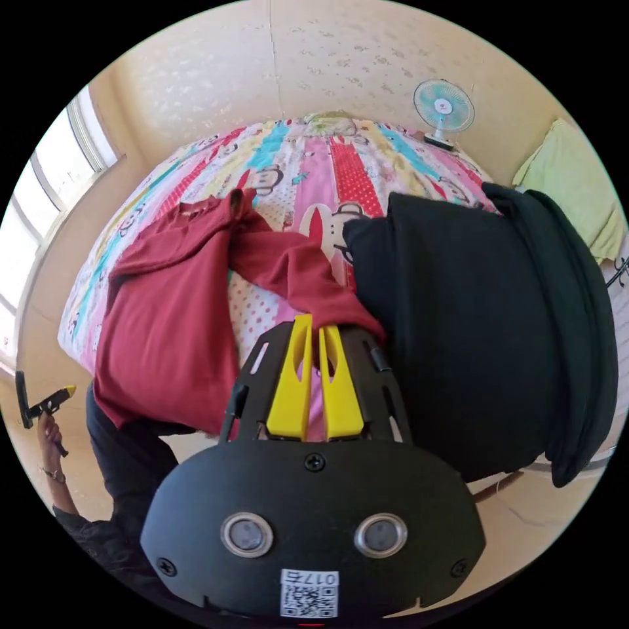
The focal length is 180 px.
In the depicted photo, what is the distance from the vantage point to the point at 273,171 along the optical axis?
45.7cm

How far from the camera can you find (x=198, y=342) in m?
0.247

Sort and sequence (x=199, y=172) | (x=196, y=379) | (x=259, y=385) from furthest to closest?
(x=199, y=172)
(x=196, y=379)
(x=259, y=385)

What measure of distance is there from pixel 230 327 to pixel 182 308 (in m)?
0.098

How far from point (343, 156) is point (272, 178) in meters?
0.263

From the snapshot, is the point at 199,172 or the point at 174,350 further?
the point at 199,172

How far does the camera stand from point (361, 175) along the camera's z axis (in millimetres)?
416

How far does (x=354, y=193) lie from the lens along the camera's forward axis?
15.05 inches

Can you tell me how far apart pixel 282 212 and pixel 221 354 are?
331mm

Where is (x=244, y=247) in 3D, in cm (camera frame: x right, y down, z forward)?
(-12.9, -13.4, 30.9)

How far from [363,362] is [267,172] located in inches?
24.91

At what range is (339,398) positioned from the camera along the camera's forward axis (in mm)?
70

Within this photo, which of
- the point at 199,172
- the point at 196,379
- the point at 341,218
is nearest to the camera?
the point at 196,379

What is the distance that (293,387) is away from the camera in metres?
0.073

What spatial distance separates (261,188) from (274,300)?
0.374 m

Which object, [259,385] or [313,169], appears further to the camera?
[313,169]

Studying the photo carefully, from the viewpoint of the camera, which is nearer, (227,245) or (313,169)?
(227,245)

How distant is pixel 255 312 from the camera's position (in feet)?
0.923

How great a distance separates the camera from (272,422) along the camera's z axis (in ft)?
0.198

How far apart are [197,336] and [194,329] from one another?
0.044ft

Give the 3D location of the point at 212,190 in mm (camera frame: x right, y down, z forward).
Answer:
(-323, -412, 440)

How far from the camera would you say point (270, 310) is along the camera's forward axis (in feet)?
0.913

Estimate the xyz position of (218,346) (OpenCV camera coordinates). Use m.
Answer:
(-0.147, 0.039, 0.256)
